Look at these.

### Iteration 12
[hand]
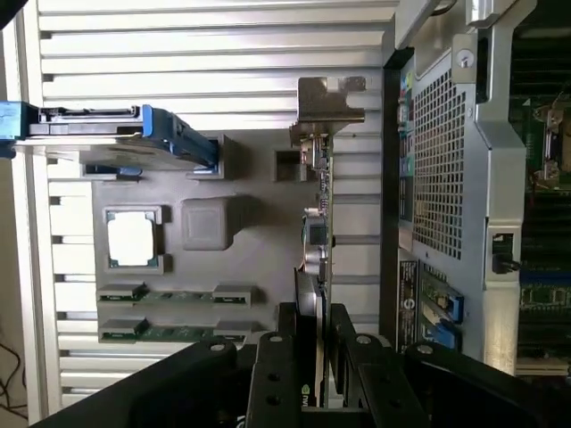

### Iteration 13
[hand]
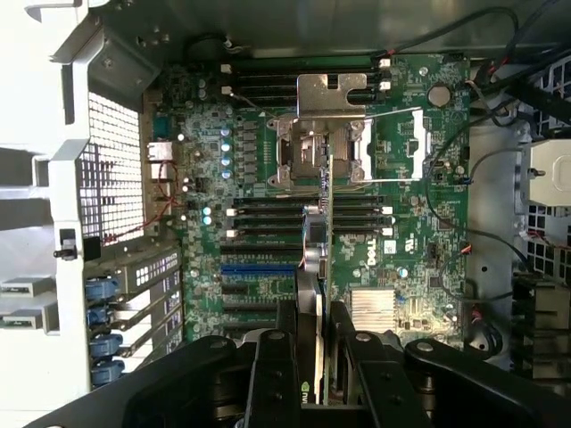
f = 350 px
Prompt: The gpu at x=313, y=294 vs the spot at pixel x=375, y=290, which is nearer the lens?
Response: the gpu at x=313, y=294

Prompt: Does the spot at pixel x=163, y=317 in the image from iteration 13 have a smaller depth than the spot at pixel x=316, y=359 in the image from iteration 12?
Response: nope

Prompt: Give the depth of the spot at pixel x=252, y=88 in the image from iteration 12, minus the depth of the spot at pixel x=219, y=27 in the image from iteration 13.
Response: 5.4 cm

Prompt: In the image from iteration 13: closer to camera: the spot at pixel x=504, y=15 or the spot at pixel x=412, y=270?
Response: the spot at pixel x=504, y=15

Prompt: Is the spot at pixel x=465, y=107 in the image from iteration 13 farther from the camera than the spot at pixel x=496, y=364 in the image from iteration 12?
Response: yep

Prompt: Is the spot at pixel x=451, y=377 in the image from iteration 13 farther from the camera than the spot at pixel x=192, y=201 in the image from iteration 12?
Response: nope

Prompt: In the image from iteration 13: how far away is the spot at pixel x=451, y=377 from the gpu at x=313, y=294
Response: about 6.1 cm

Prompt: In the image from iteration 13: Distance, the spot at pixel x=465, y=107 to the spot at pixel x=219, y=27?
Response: about 23.3 cm

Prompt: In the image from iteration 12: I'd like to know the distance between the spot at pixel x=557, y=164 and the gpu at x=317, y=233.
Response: about 27.4 cm

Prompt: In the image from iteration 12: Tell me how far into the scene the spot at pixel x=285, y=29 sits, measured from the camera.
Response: about 32.7 cm

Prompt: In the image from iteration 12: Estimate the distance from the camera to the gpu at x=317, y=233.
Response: about 15.2 cm

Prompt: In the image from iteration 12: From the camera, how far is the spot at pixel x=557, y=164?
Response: about 30.2 cm

